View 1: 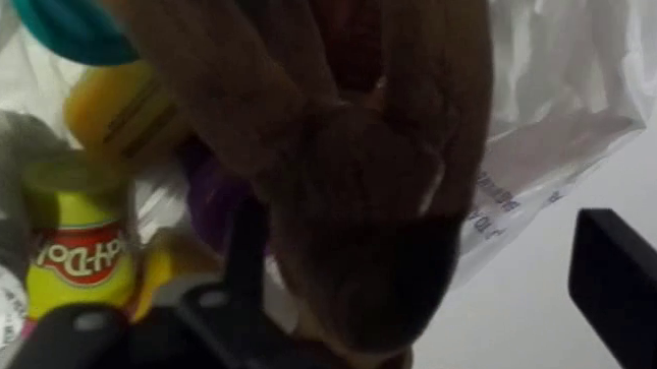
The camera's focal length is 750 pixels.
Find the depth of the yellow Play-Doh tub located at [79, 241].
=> About 25.2 cm.
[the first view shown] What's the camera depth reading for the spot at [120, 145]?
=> About 24.7 cm.
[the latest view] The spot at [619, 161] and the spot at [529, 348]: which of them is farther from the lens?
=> The spot at [529, 348].
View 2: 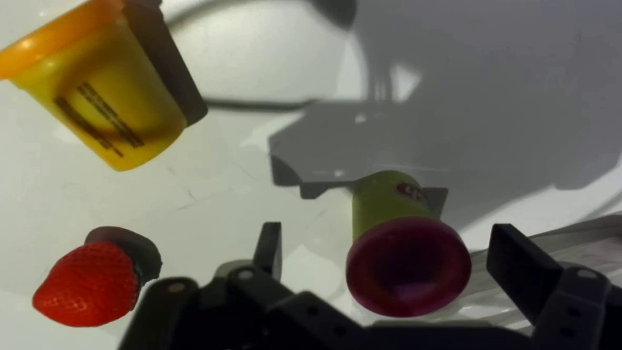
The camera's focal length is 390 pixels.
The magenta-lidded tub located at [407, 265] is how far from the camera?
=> About 16.1 cm.
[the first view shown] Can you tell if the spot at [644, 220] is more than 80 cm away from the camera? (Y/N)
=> N.
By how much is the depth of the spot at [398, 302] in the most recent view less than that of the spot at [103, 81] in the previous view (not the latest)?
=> 7.0 cm.
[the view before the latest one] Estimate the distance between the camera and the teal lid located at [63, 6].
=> About 19.3 cm.
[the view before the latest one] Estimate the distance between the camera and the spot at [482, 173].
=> About 30.7 cm.
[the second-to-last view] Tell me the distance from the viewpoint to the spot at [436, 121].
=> About 18.1 cm.
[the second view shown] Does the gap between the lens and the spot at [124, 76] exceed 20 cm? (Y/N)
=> N.
